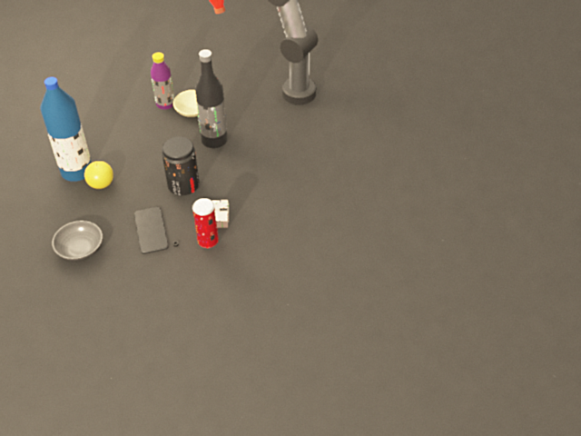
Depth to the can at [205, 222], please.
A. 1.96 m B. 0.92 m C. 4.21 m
A.
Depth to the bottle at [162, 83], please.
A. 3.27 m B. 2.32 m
B.
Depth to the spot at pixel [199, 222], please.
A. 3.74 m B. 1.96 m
B.
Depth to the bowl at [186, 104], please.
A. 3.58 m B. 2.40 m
B.
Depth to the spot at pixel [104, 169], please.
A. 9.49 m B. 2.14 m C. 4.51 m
B.
